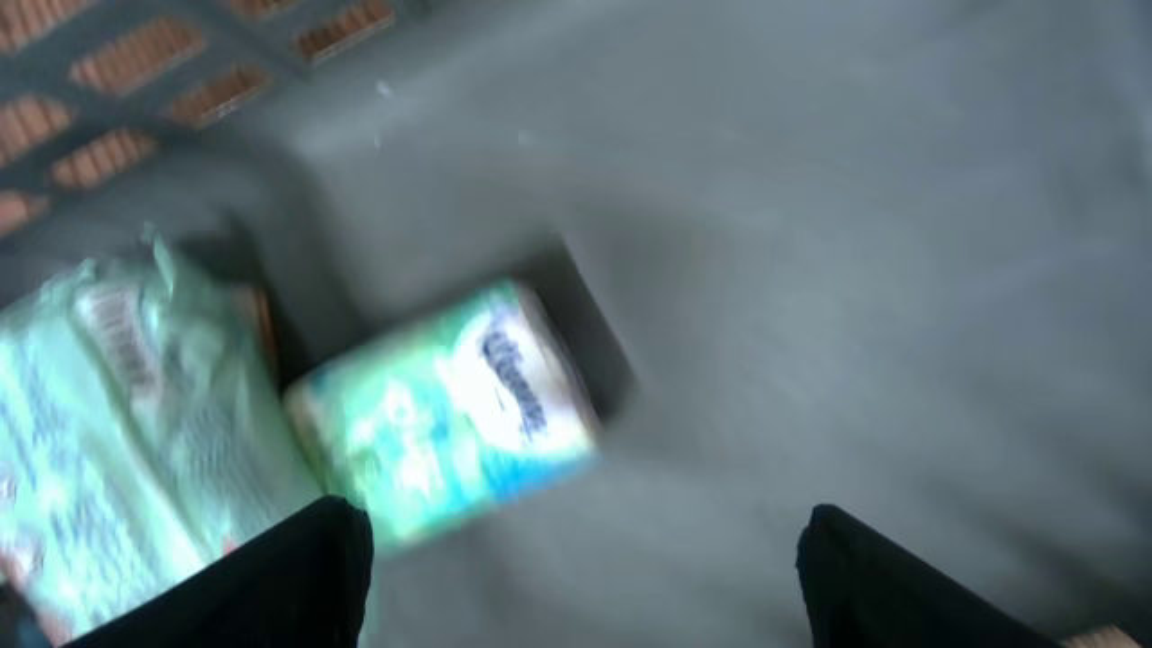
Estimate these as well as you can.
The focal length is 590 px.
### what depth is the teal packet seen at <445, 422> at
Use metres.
About 0.150 m

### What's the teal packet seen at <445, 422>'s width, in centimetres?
About 7.2 cm

